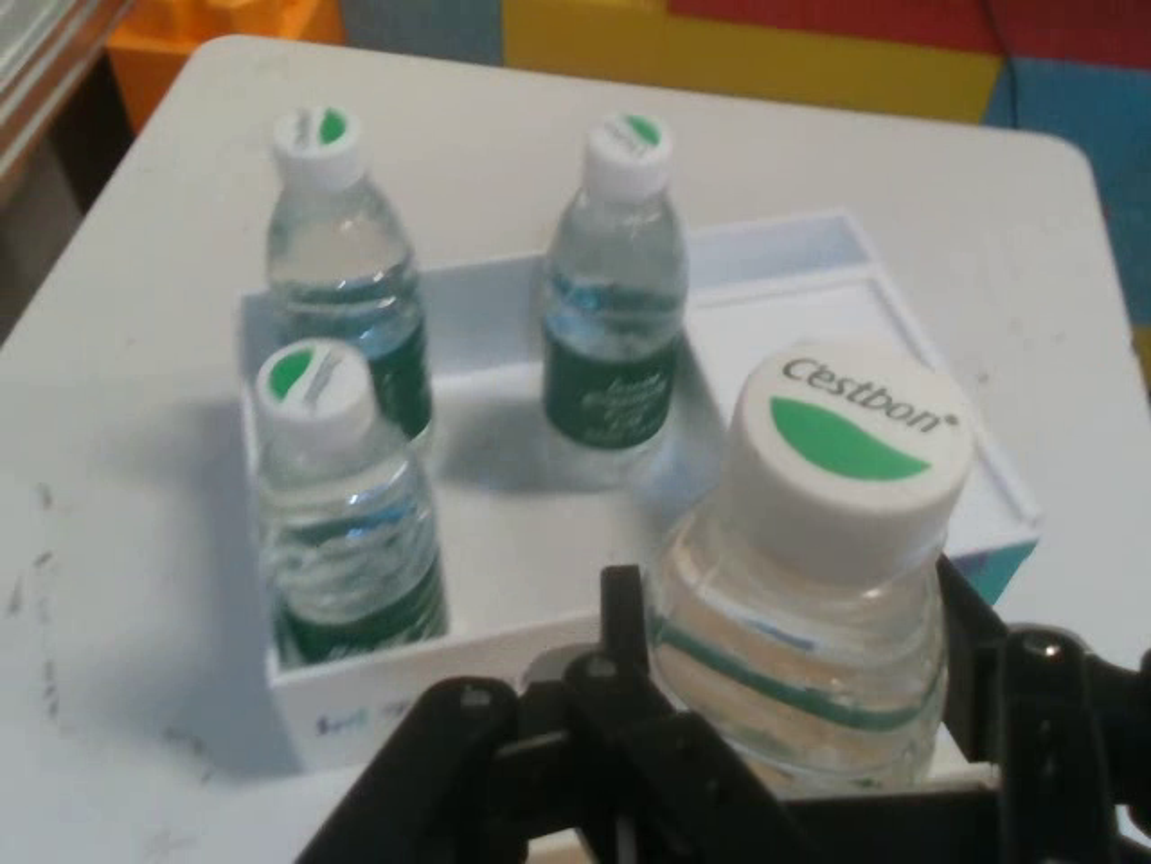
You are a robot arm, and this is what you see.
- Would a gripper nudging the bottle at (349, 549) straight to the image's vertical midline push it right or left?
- right
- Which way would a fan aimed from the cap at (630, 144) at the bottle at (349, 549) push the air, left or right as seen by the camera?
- left
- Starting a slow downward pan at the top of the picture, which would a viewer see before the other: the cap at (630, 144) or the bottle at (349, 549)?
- the cap
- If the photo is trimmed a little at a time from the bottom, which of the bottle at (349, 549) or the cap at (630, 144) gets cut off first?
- the bottle
